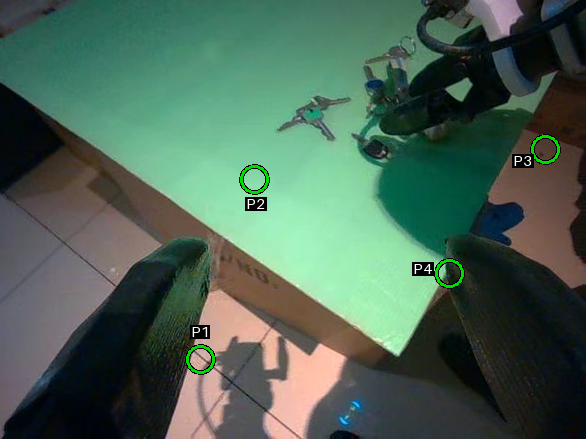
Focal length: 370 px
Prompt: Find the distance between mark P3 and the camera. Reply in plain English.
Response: It's roughly 38.6 inches from the lens.

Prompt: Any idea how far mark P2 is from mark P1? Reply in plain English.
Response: I get 21.0 inches.

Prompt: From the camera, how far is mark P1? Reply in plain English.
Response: Somewhere near 29.3 inches.

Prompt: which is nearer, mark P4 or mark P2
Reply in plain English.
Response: The closer one is mark P4.

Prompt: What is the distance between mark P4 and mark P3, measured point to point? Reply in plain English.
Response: Somewhere around 42.9 inches.

